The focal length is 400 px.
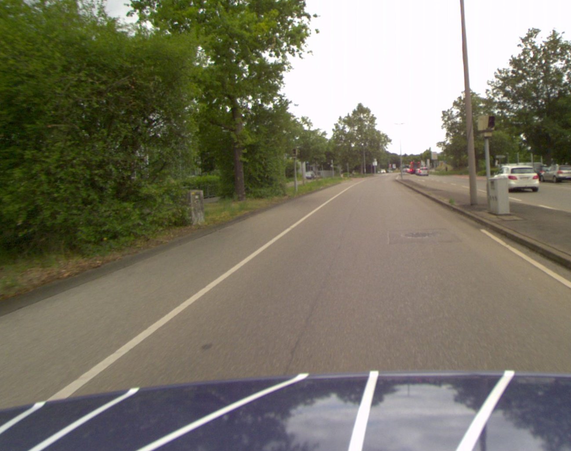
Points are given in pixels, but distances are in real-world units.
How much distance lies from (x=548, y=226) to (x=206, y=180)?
23718mm

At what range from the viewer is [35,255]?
323 inches

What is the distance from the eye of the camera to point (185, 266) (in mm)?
8214

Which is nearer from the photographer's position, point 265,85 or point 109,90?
point 109,90

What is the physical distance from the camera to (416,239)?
30.4ft

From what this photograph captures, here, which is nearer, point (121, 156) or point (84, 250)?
point (84, 250)

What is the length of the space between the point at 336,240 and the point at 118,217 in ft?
14.7

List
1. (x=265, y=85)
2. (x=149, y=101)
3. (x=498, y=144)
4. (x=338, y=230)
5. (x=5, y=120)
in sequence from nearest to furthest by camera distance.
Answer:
(x=5, y=120) → (x=149, y=101) → (x=338, y=230) → (x=265, y=85) → (x=498, y=144)

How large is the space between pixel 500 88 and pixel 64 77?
39.8 meters

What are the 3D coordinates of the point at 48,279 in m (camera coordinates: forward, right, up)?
(7.24, -3.45, -0.75)

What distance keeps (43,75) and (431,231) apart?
8.73 meters

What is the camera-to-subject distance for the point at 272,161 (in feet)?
68.6

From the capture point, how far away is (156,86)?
838 cm

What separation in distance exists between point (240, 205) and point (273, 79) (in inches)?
311

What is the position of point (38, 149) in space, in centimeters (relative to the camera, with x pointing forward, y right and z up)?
(727, -376, 127)

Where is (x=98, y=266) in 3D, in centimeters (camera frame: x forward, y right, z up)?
(773, -297, -62)

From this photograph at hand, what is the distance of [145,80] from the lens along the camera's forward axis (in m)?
8.63

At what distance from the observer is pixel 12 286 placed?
23.1 feet

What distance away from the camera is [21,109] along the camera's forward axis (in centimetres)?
650

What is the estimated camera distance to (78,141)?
7318 mm

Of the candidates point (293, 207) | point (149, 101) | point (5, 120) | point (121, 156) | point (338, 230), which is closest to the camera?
point (5, 120)

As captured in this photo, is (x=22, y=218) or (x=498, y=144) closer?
(x=22, y=218)

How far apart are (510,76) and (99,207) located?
42.3 meters
